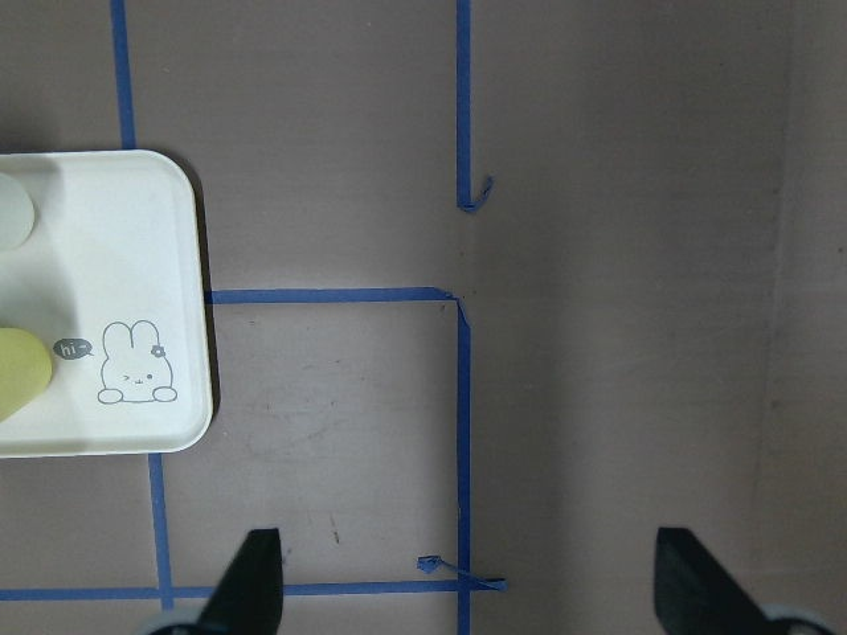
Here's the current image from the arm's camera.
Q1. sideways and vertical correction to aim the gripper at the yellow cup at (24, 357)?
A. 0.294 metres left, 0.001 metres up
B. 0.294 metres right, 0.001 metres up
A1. A. 0.294 metres left, 0.001 metres up

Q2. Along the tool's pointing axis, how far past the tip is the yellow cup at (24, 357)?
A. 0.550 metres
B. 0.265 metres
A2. B. 0.265 metres

